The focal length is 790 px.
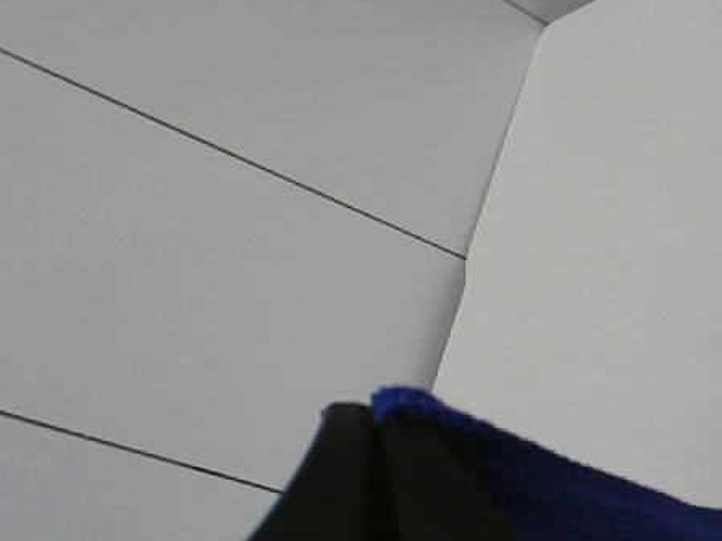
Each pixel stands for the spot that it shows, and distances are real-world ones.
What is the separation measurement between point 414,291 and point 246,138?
29.3cm

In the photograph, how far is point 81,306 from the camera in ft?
2.845

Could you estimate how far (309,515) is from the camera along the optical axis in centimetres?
8.5

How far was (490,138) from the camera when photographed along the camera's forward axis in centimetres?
112.3

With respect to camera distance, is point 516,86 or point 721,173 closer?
point 721,173

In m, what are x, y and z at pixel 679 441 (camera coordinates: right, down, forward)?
(0.278, 0.149, 0.702)

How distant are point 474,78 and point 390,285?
325 millimetres

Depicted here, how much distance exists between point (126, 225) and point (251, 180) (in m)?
0.158

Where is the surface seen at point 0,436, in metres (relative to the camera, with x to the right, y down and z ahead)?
(-0.363, 0.168, 0.820)

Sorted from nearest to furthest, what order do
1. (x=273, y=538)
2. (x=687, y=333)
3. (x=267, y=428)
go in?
(x=273, y=538), (x=687, y=333), (x=267, y=428)

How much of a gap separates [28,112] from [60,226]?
5.11 inches

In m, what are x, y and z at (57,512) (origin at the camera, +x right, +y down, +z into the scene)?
(-0.311, 0.248, 0.835)

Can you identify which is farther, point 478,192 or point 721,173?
point 478,192

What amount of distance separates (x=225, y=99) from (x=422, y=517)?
92.2 centimetres

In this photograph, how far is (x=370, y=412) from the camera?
0.368ft

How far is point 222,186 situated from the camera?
0.949 meters

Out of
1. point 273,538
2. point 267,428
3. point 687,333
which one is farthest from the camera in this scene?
point 267,428

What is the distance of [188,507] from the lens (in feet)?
2.939

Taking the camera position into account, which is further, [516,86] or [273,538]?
[516,86]

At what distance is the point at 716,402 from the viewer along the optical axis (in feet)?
2.239

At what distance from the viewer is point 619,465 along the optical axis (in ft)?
2.461

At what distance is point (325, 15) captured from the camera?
1.026 m

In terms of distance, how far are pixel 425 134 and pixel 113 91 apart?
1.329 ft
